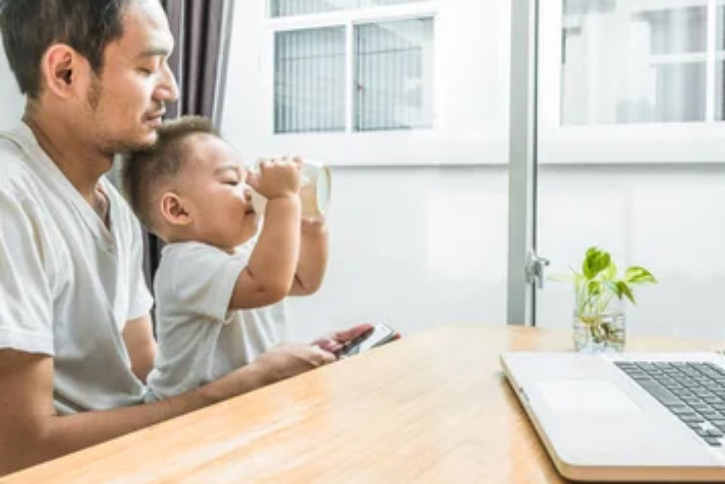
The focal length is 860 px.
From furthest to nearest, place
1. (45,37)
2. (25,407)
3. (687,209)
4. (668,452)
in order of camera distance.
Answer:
(687,209), (45,37), (25,407), (668,452)

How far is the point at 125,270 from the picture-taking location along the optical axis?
1.39 metres

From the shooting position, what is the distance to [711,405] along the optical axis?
33.6 inches

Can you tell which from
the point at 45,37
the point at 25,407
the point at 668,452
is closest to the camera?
the point at 668,452

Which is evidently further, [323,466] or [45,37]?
[45,37]

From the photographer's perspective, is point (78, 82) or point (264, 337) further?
point (264, 337)

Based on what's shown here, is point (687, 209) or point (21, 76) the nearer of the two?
point (21, 76)

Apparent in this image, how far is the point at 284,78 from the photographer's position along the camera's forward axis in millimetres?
2606

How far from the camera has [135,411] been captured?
118 centimetres

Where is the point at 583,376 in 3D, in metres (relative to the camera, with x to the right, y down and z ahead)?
(0.26, 0.16, 1.01)

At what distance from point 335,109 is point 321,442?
1821mm

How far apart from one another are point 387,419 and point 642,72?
164 cm

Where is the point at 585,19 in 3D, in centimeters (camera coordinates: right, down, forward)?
(60, -60, 225)

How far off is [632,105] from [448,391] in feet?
4.81

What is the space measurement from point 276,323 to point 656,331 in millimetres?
1119

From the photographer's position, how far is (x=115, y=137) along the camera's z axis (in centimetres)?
130

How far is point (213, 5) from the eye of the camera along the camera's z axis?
7.53ft

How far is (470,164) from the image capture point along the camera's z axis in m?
2.41

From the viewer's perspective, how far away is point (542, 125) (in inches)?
85.7

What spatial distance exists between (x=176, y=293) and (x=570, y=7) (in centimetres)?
141

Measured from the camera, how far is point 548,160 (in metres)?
2.26

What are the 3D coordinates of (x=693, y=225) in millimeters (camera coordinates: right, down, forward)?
(841, -42, 2154)

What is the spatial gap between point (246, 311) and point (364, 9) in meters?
1.33
